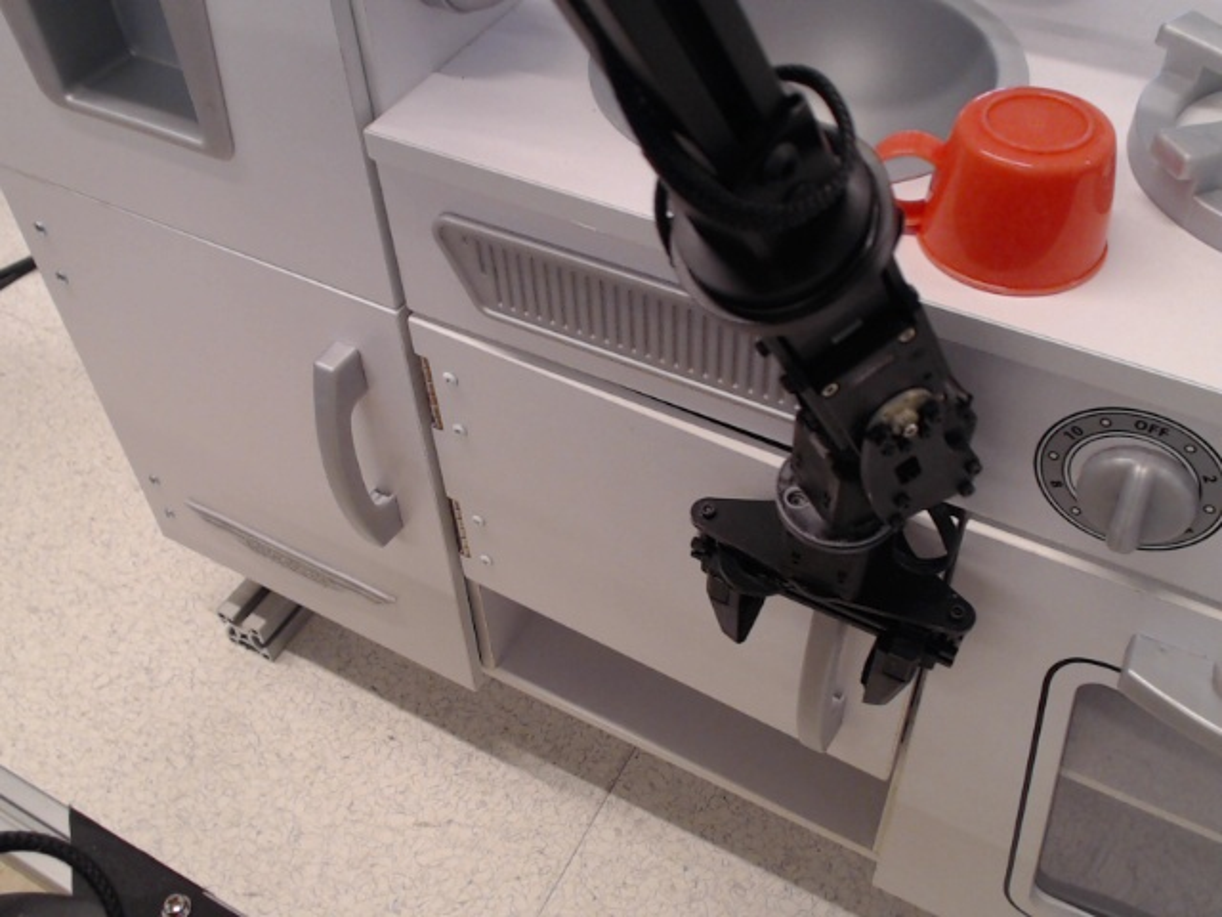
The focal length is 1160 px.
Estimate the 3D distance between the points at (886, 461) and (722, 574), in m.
0.12
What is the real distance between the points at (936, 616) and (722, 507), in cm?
8.2
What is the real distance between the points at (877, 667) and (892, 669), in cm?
0.6
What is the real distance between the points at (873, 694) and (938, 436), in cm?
15.1
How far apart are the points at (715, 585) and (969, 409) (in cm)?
12.5
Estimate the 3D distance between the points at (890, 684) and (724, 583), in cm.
6.9
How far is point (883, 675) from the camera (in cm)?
41.2
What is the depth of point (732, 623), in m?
0.44
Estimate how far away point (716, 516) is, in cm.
41.4
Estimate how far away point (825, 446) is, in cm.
33.3
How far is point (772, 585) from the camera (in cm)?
42.2
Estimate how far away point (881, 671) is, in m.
0.41
